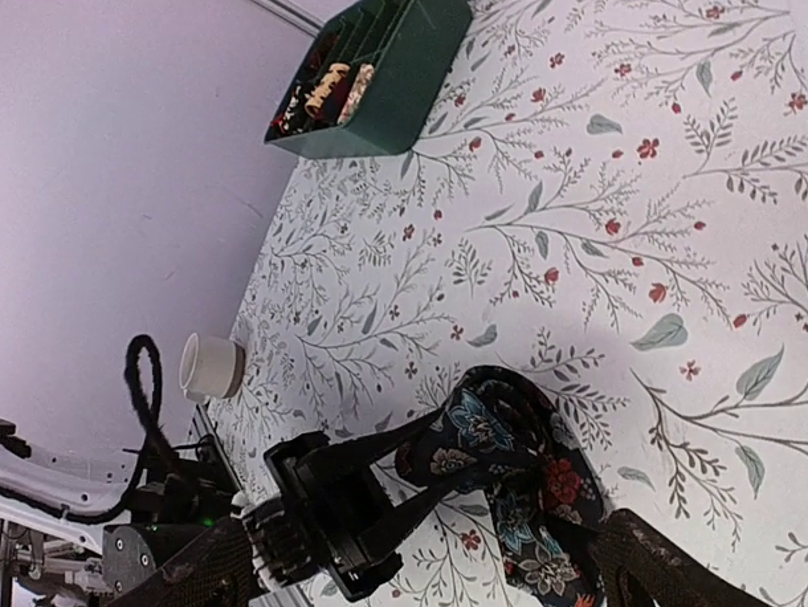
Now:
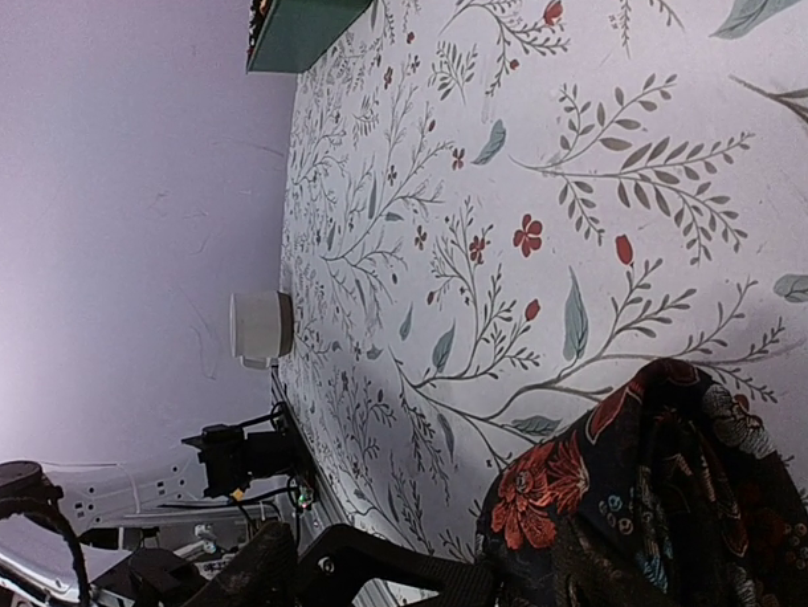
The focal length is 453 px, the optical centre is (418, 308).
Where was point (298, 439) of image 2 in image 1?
[225, 474]
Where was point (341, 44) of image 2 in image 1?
[362, 164]
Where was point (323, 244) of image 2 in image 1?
[302, 327]
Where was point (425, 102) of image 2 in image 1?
[439, 276]
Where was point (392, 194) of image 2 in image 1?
[391, 326]
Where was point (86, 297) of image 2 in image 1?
[50, 287]
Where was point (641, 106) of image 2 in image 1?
[581, 363]
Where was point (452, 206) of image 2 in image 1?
[444, 361]
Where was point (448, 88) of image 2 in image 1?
[461, 278]
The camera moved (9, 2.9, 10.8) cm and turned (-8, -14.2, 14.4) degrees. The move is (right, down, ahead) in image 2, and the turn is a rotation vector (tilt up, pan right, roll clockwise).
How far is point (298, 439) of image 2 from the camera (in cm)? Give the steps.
In image 1: (225, 474)
Lens distortion: too large to triangulate
Estimated depth ~ 56.4 cm
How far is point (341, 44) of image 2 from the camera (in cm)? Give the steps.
In image 1: (362, 164)
Lens distortion: too large to triangulate
Estimated depth ~ 41.4 cm
